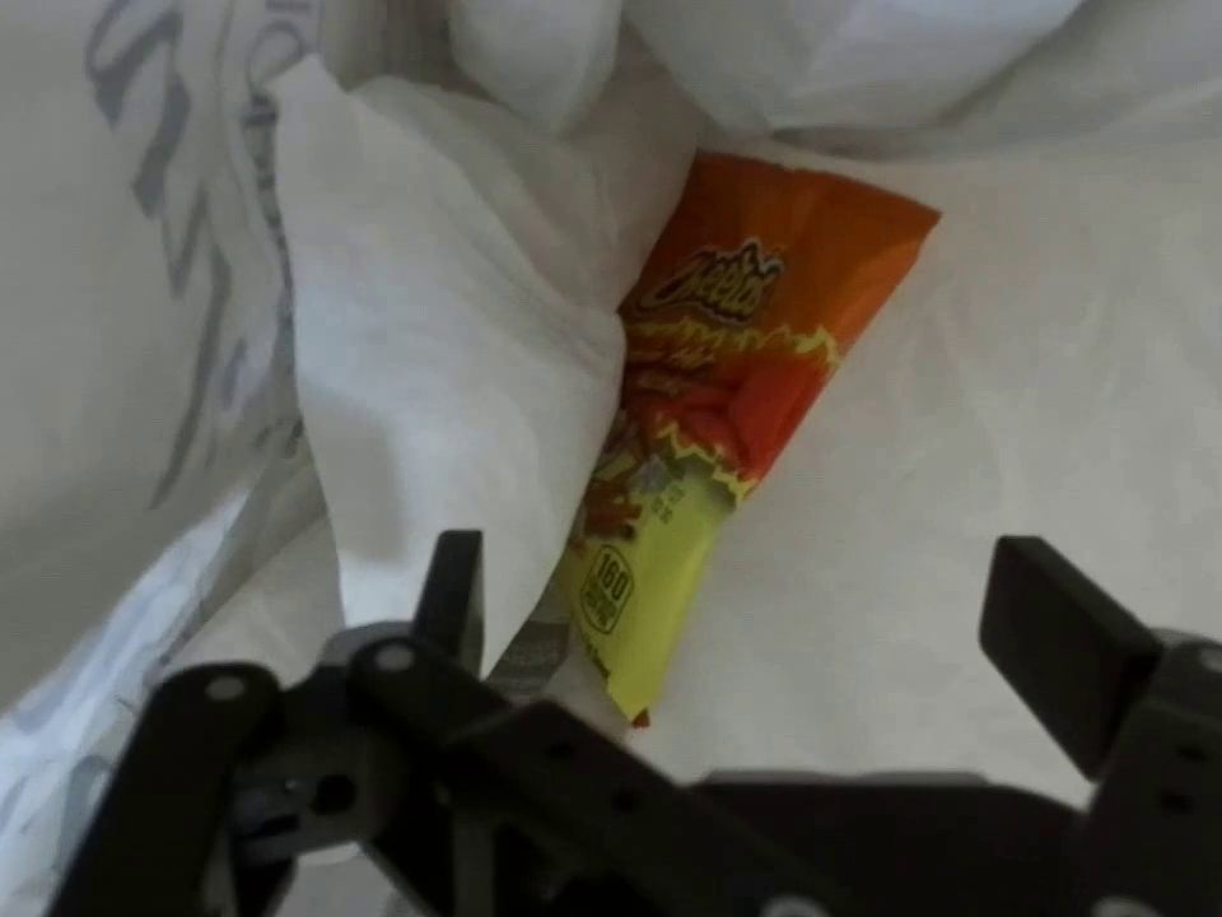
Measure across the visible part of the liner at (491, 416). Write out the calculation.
Physical size ≈ 11.7 cm
Opposite edges: (486, 99), (495, 660)
Size in pixels = sqrt((495 - 486)^2 + (660 - 99)^2) = 561 px
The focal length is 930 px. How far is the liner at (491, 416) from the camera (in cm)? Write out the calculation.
Distance = focal length * physical size / size in pixels = 930 * 11.7 / 561 = 19.4 cm
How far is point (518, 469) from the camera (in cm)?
19.8
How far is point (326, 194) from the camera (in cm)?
15.5
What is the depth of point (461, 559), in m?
0.142
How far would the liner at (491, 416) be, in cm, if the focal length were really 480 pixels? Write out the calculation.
Distance = focal length * physical size / size in pixels = 480 * 11.7 / 561 = 10.0 cm
